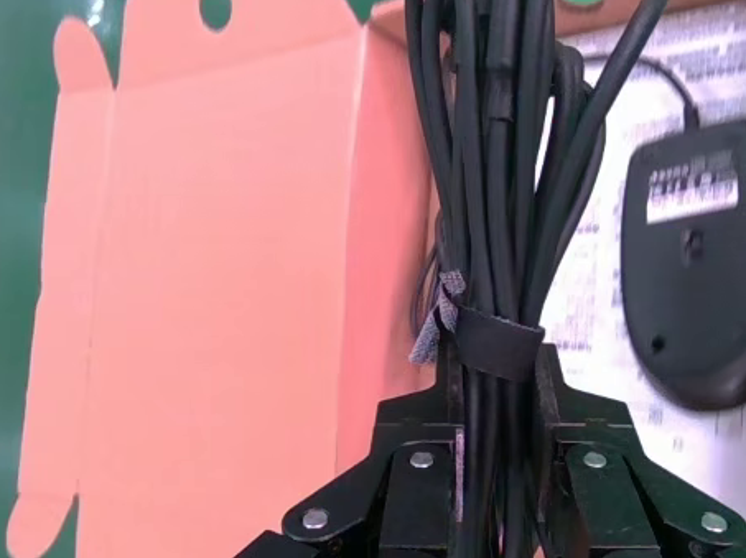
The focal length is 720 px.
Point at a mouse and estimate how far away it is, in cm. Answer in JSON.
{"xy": [713, 267], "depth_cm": 22.6}
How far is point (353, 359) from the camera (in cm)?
29.9
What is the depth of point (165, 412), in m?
0.35
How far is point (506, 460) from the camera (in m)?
0.16
